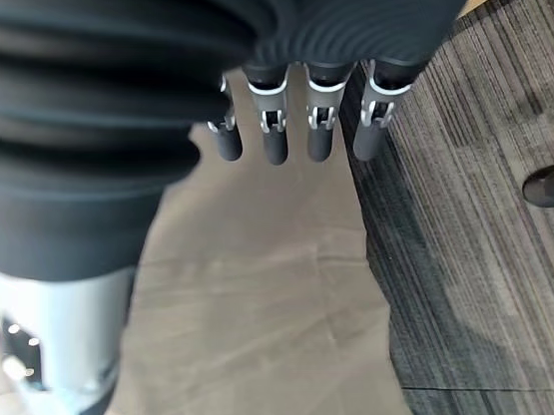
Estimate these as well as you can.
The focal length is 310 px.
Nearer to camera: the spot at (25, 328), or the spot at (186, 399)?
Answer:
spot at (25, 328)
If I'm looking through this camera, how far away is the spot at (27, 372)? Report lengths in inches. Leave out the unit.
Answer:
3.2
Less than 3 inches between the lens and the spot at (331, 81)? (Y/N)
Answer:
N.
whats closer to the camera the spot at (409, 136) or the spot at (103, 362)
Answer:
spot at (103, 362)
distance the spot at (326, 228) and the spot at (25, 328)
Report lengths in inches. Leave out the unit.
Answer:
17.2
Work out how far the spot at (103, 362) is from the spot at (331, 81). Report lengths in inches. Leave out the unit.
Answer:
4.9
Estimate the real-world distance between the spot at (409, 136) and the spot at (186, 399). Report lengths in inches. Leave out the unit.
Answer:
22.5
